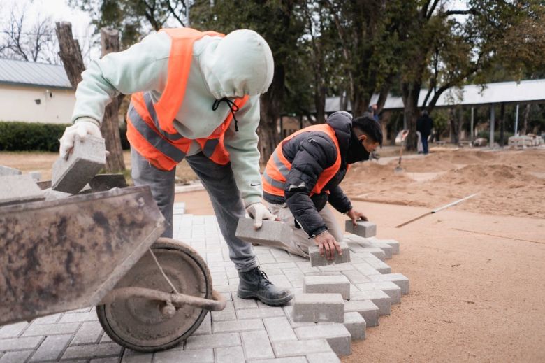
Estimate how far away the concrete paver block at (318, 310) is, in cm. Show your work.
Opposite edges: (292, 307), (344, 308)
Physical span ≈ 31.5 cm
Span in pixels = √((344 - 292)² + (308 - 307)²) = 52 px
Focal length ≈ 440 px
Depth = focal length · physical span / span in pixels = 440 · 31.5 / 52 = 266.5 cm
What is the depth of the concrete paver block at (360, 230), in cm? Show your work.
Opposite edges: (344, 228), (376, 230)
Physical span ≈ 31.5 cm
Span in pixels = √((376 - 344)² + (230 - 228)²) = 32 px
Depth = focal length · physical span / span in pixels = 440 · 31.5 / 32 = 433.1 cm
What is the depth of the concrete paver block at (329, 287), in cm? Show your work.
Opposite edges: (303, 287), (350, 287)
Physical span ≈ 31.9 cm
Span in pixels = 350 - 303 = 47 px
Depth = focal length · physical span / span in pixels = 440 · 31.9 / 47 = 298.6 cm
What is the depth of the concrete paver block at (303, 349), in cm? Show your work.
Opposite edges: (273, 350), (330, 347)
Physical span ≈ 30.9 cm
Span in pixels = √((330 - 273)² + (350 - 347)²) = 57 px
Depth = focal length · physical span / span in pixels = 440 · 30.9 / 57 = 238.5 cm
